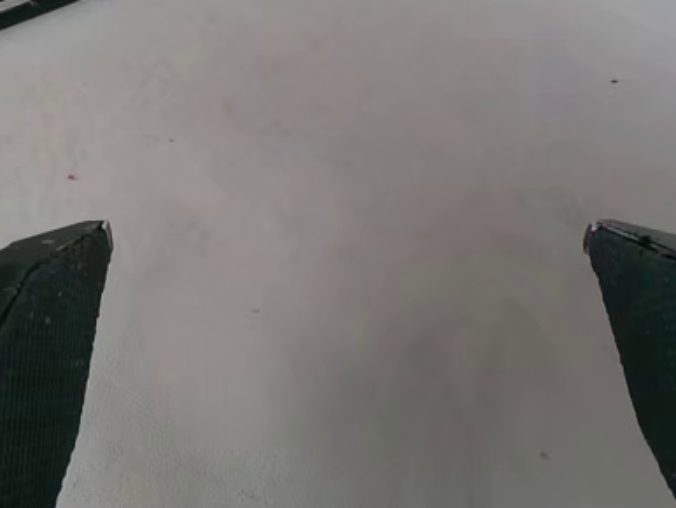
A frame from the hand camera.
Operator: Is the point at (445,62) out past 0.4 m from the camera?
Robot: Nope
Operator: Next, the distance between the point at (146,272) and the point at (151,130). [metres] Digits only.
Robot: 0.034
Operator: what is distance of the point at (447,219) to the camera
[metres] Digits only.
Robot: 0.129
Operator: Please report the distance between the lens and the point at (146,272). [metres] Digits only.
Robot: 0.122
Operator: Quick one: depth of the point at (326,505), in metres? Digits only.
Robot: 0.103
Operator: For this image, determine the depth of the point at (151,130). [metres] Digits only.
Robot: 0.139
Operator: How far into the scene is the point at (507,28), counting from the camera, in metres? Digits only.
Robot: 0.158
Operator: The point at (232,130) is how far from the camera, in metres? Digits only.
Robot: 0.140
